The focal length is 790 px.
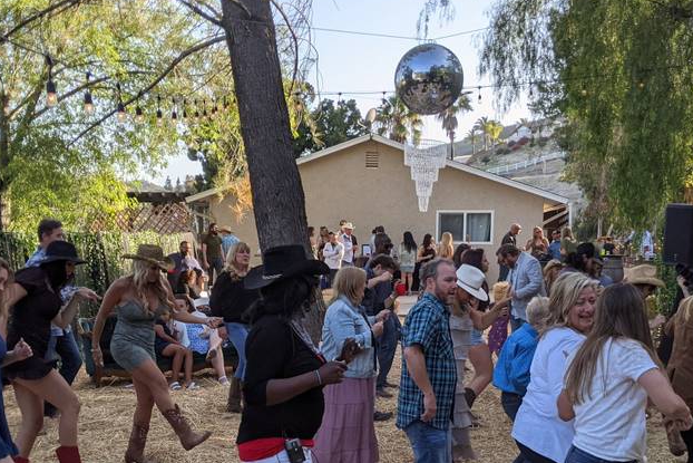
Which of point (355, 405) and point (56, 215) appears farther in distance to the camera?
point (56, 215)

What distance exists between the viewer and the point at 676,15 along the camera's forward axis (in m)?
12.1

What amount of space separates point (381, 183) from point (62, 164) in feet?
36.0

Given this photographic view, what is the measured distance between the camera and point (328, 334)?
6.02 meters

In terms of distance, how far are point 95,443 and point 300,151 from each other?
31571 millimetres

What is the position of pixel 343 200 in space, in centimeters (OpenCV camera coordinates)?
(-9, -103, 2650)

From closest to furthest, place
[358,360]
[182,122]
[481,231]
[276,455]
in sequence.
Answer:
1. [276,455]
2. [358,360]
3. [182,122]
4. [481,231]

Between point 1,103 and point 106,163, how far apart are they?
277 centimetres

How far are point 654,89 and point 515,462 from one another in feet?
25.9

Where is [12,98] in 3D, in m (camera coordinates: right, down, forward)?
(-7.77, -3.08, 18.62)

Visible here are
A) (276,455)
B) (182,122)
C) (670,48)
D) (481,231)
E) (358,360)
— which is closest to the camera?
(276,455)

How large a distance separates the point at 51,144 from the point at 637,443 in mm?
17723

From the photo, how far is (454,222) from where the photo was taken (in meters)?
26.6

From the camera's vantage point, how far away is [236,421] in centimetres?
855

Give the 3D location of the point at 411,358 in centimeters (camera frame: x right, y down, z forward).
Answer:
(37, 73, 452)

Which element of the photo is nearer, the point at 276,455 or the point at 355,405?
the point at 276,455

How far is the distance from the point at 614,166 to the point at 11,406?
31.2 ft

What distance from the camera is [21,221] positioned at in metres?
19.1

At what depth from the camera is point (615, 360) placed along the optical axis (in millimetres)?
3471

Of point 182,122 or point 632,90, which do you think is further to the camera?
point 182,122

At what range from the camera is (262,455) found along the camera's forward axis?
3.38 metres

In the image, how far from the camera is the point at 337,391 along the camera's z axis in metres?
6.27

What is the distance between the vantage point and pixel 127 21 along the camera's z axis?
29.7ft
